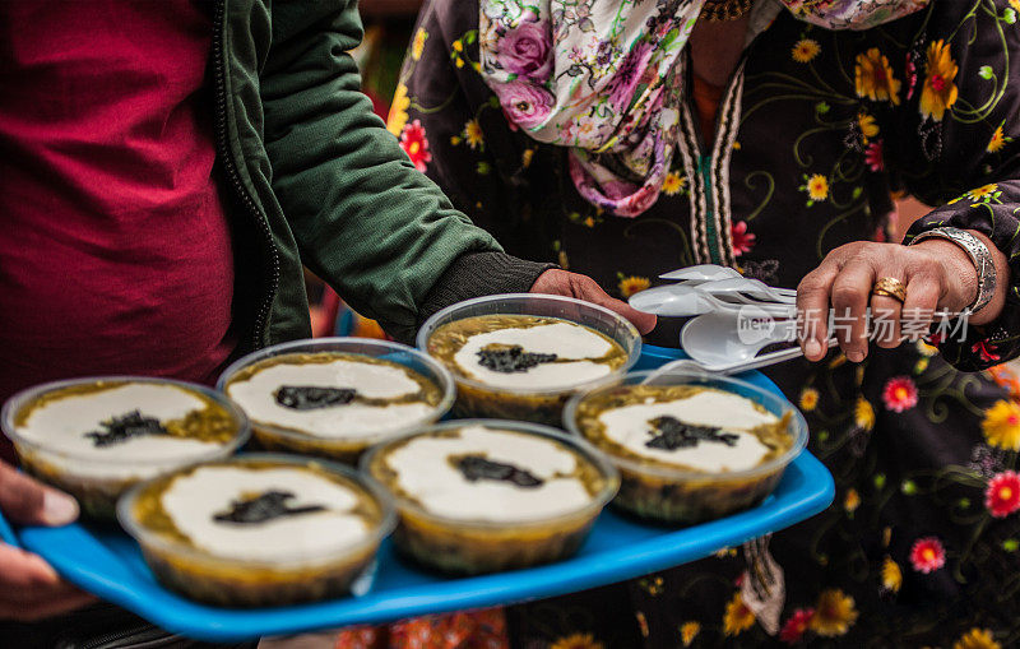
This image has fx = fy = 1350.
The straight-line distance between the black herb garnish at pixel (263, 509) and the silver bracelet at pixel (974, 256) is 465mm.
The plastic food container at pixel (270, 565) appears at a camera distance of 579mm.
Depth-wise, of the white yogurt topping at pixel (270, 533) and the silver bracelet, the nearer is the white yogurt topping.
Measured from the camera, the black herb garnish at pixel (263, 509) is 612mm away.
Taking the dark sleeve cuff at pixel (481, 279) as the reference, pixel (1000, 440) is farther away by 195mm.
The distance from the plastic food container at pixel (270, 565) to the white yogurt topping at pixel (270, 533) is 23mm.
